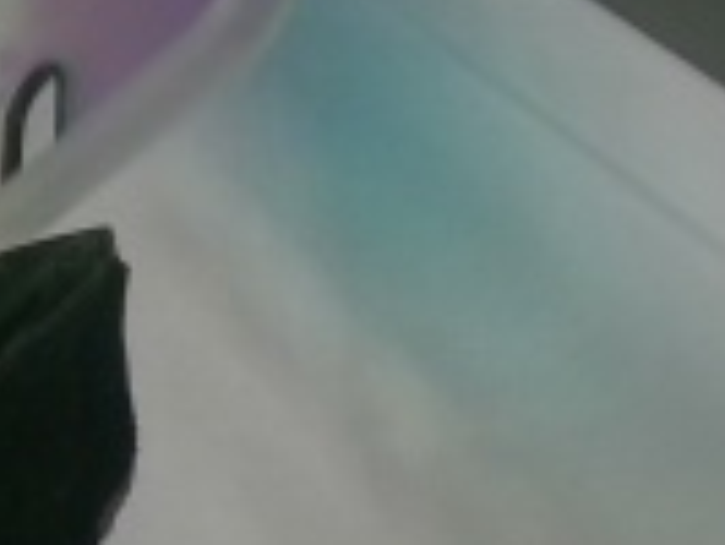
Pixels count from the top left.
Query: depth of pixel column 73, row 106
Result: 17.3 cm.
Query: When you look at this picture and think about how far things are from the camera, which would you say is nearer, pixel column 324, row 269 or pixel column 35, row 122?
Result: Pixel column 35, row 122.
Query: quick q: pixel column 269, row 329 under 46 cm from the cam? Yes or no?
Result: Yes.
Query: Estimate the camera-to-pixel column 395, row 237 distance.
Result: 29.7 cm.
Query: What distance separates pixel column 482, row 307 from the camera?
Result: 28.2 cm.
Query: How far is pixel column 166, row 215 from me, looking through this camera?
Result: 31.3 cm.
